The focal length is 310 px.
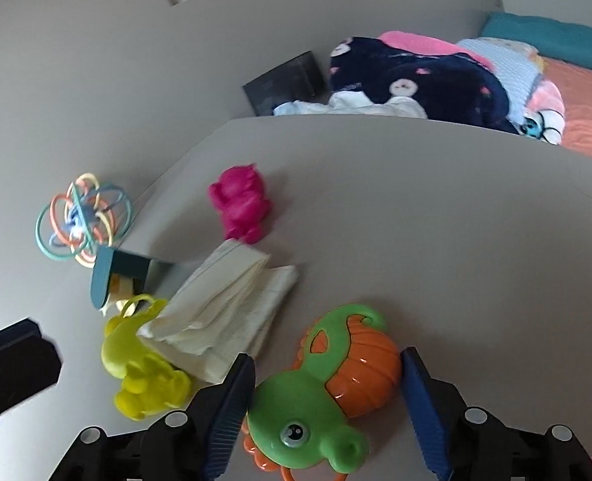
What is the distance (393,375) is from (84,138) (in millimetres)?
411

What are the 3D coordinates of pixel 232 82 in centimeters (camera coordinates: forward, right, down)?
(43.2, -10.3, -24.7)

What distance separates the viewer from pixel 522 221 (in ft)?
0.46

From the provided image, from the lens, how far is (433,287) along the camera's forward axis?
13.7 centimetres

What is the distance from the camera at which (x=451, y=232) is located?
0.15 meters

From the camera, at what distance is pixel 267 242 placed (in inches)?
8.03

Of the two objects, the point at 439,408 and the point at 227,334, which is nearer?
the point at 439,408

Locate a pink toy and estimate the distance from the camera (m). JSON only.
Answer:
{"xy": [240, 208], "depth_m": 0.196}

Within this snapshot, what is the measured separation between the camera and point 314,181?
234mm

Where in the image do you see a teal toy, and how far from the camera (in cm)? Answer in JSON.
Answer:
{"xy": [119, 274], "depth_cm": 19.6}

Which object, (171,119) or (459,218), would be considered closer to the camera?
(459,218)

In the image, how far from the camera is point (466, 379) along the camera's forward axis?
0.332 ft

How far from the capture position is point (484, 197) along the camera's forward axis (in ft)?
0.53

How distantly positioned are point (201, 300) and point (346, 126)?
0.712 ft

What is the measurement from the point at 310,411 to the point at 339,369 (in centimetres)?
1.8

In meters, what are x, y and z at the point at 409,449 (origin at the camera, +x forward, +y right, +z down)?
(0.092, 0.042, 0.079)

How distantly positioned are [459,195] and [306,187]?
11.1cm

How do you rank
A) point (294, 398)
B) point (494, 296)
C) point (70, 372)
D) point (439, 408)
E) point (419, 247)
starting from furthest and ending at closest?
point (70, 372) → point (419, 247) → point (494, 296) → point (294, 398) → point (439, 408)

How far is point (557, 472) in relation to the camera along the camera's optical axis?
3.6 centimetres

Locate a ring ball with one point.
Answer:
[84, 226]
